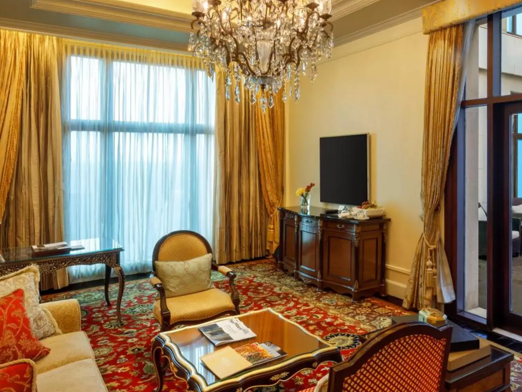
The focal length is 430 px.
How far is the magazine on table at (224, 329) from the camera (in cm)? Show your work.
Opposite edges: (198, 327), (256, 335)
Actual span: about 37.4 cm
Span in pixels = sqrt((256 - 198)^2 + (335 - 327)^2) = 59 px
Distance from the camera = focal length * actual span / span in pixels = 430 * 37.4 / 59 = 272.6 cm
